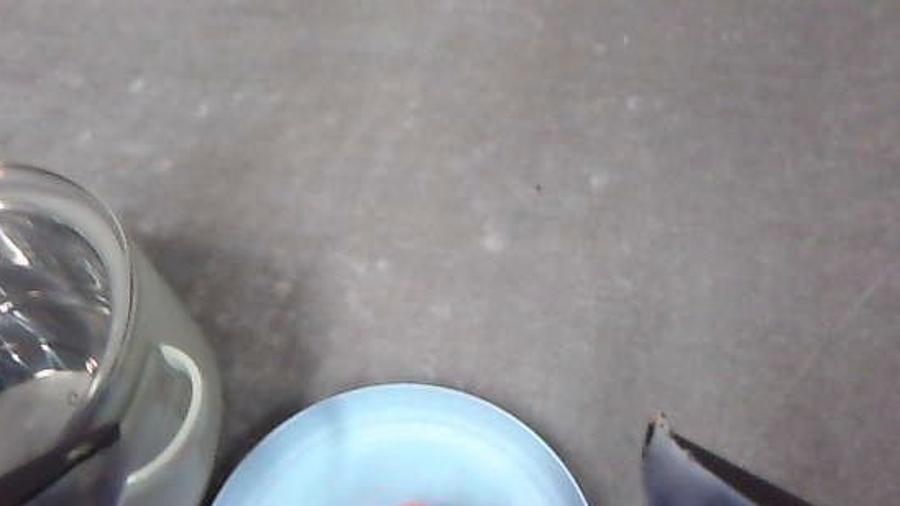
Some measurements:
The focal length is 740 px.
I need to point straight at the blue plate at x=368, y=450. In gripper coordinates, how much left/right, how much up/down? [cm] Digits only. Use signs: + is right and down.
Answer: (-1.0, 15.6)
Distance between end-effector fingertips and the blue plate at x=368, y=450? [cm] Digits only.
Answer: 28.7
